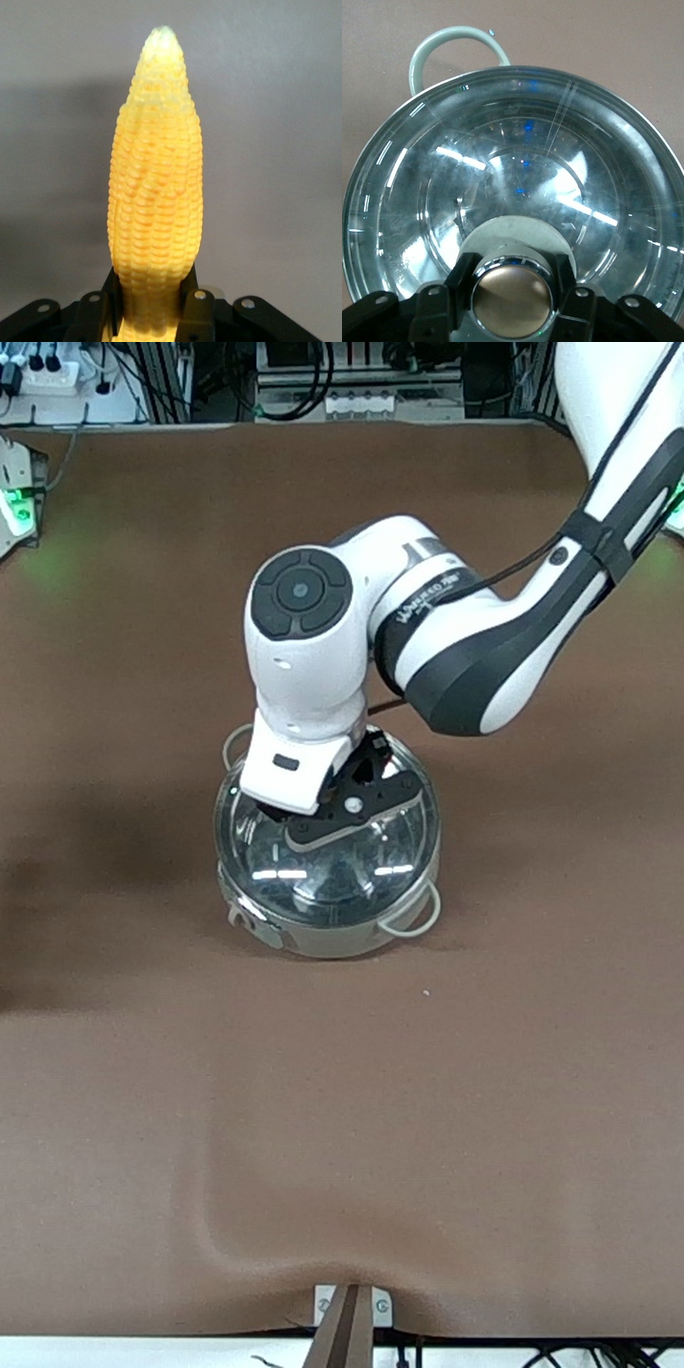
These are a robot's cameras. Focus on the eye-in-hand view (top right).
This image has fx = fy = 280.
Query: What's the z-distance of the knob near x=514, y=303 from the camera?
(A) 0.126 m (B) 0.081 m
Result: A
Query: What's the z-distance of the point at x=506, y=36 from the camera?
(A) 0.658 m (B) 0.300 m
Result: B
Query: What's the z-distance of the point at x=657, y=257 from the camera?
(A) 0.198 m (B) 0.100 m
Result: A
Query: What's the z-distance of the point at x=646, y=110 from the camera?
(A) 0.555 m (B) 0.299 m
Result: B
Query: What's the z-distance of the point at x=607, y=105 from the camera?
(A) 0.082 m (B) 0.370 m (C) 0.174 m (D) 0.788 m
Result: C
Query: What's the z-distance of the point at x=680, y=14 from the camera?
(A) 0.535 m (B) 0.081 m (C) 0.285 m (D) 0.152 m
Result: C
